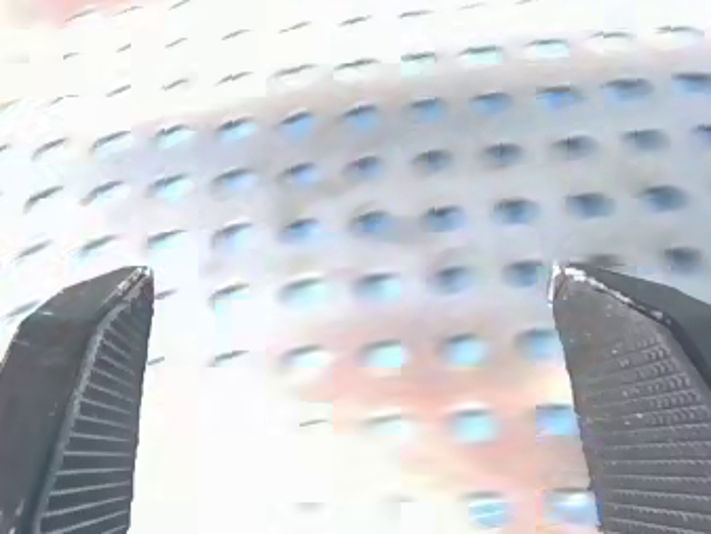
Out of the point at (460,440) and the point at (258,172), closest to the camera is the point at (460,440).
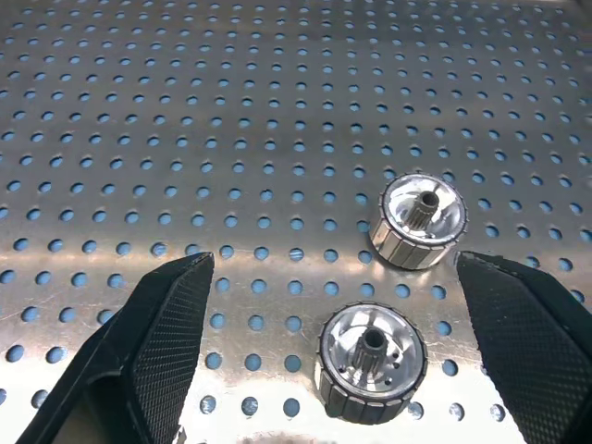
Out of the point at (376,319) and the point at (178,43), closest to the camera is the point at (376,319).
